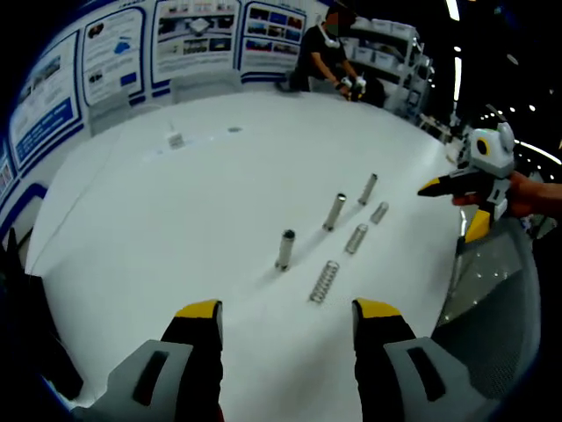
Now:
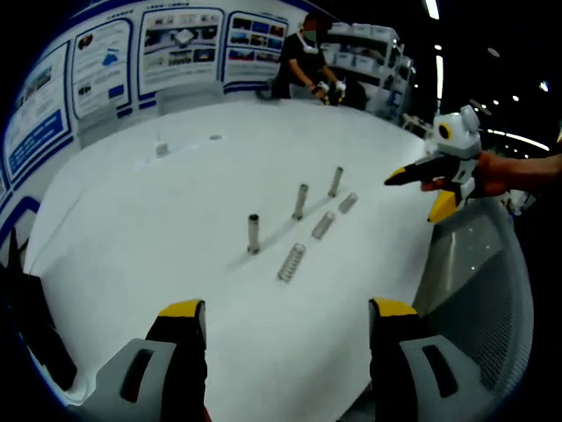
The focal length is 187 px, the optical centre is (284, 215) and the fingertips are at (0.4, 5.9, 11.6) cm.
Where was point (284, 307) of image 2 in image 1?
[315, 332]
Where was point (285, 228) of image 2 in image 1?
[316, 240]
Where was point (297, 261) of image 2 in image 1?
[330, 280]
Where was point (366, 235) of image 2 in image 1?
[398, 250]
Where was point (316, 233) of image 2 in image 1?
[350, 248]
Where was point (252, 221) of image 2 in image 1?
[287, 238]
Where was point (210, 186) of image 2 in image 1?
[230, 186]
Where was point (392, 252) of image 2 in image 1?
[422, 270]
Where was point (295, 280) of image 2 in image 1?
[327, 301]
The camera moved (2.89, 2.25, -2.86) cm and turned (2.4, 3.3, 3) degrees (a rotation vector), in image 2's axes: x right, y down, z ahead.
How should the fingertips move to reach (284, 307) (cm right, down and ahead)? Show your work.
In image 1: (315, 332)
Lens distortion: too large to triangulate
Depth by eye ≈ 18.4 cm
Right of the camera ≈ 0.0 cm
Down from the camera ≈ 9.9 cm
From the fingertips = (right, down, depth) - fingertips = (0.0, 9.9, 18.4) - (0.4, 5.9, 11.6) = (-0.4, 4.0, 6.8) cm
Is that point where the fingertips would close? no
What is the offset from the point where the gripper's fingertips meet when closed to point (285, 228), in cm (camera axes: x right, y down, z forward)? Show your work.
In image 1: (316, 240)
Lens distortion: small
Without the rotation = (316, 240) rotated by (-2.4, -3.3, -3) degrees = (307, 246)
Disparity in x = 307 - 285 = 22 px
Pixels from centre = 307 - 284 = 23 px
Depth = (focal length * move right - pixels from centre * move ahead) / disparity = (187 * 2.89 - 23 * (-2.86)) / 22 = (540.43 - (-65.78)) / 22 = 606.21 / 22 = 27.6 cm
Right of the camera ≈ 0.3 cm
Down from the camera ≈ 1.9 cm
From the fingertips = (right, down, depth) - fingertips = (0.3, 1.9, 27.6) - (0.4, 5.9, 11.6) = (-0.1, -4.0, 16.0) cm
Is that point where the fingertips would close? no
